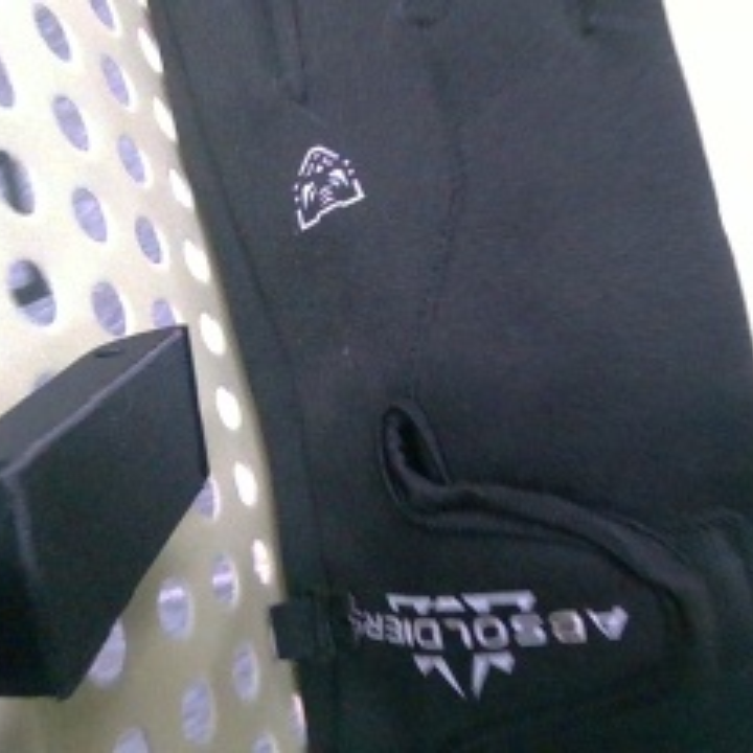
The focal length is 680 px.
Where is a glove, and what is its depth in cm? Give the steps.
Position in the image: (443, 152)
Endpoints: (263, 421), (746, 326)
Size in the image = √((746 − 263)² + (421 − 326)²) = 492 px
True size ≈ 8.7 cm
Depth = focal length × true size ÷ size in the image = 680 × 8.7 ÷ 492 = 12.0 cm
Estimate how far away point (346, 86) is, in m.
0.120
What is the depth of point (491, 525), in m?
0.108
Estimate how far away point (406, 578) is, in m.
0.112
